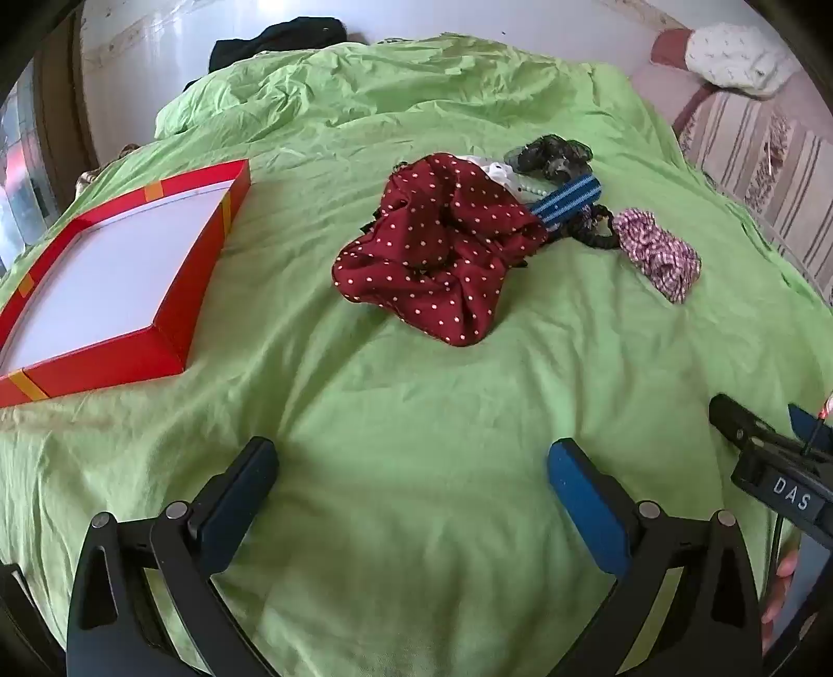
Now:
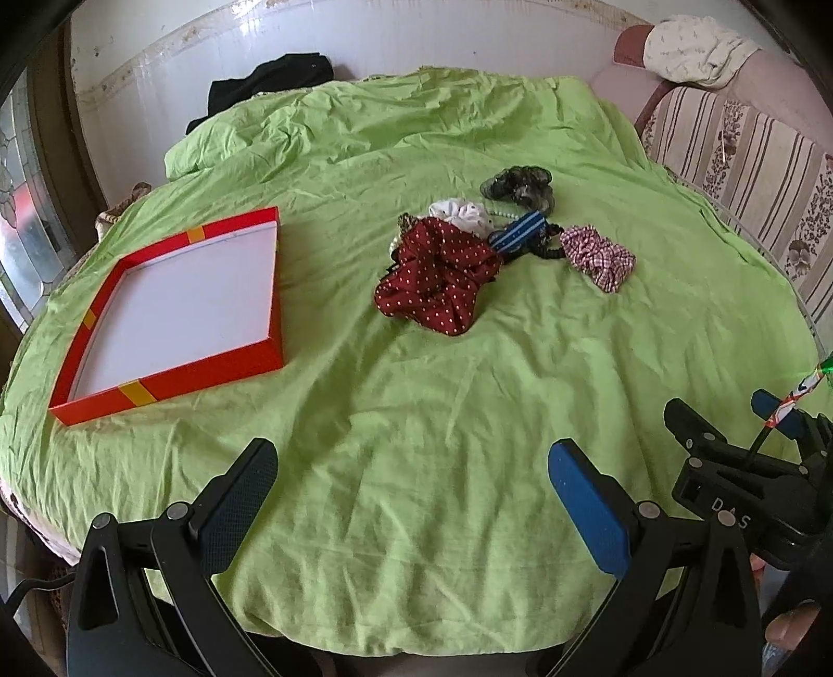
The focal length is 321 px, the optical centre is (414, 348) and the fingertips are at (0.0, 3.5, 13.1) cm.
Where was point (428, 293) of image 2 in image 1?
[423, 268]
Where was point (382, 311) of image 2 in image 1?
[343, 293]
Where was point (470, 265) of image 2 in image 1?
[497, 232]
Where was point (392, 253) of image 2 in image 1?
[376, 211]
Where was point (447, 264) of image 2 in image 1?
[460, 226]
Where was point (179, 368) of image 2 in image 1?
[64, 357]
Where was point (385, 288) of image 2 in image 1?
[352, 254]
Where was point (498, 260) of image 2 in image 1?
[540, 232]
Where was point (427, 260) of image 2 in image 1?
[426, 212]
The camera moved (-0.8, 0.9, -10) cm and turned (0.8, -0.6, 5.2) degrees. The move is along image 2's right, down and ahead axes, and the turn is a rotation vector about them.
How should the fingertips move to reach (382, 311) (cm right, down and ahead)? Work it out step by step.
Same point in image 1: (343, 293)
Lens distortion: small
With the camera's turn undone = (343, 293) rotated by (-0.8, 0.6, -5.2) degrees = (342, 304)
Shift in x = 342 - 382 = -40 px
Pixels from centre = 342 - 414 = -72 px
Depth = (focal length * move right - pixels from centre * move ahead) / shift = (321 * (-0.8) - (-72) * (-10)) / (-40) = (-256.8 - 720) / (-40) = -976.8 / (-40) = 24.4 cm
Right of the camera = (x - centre x) * depth / focal length = (382 - 414) * 24.4 / 321 = -2.4 cm
Down from the camera = (y - centre y) * depth / focal length = (311 - 348) * 24.4 / 321 = -2.8 cm
From the fingertips = (right, down, depth) - fingertips = (-2.4, -2.8, 24.4) - (0.0, 3.5, 13.1) = (-2.4, -6.3, 11.3) cm
Between the fingers? no
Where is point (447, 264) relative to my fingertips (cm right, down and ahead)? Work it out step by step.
Same point in image 1: (460, 226)
Lens distortion: small
With the camera's turn undone = (460, 226) rotated by (-0.8, 0.6, -5.2) degrees = (452, 227)
Shift in y = 227 - 264 = -37 px
Pixels from centre = 227 - 348 = -121 px
Depth = (focal length * move down - pixels from centre * move ahead) / shift = (321 * 0.9 - (-121) * (-10)) / (-37) = (288.9 - 1210) / (-37) = -921.1 / (-37) = 24.9 cm
Right of the camera ~ 2.7 cm
Down from the camera ~ -6.7 cm
From the fingertips = (right, down, depth) - fingertips = (2.7, -6.7, 24.9) - (0.0, 3.5, 13.1) = (2.7, -10.2, 11.8) cm
Between the fingers? no
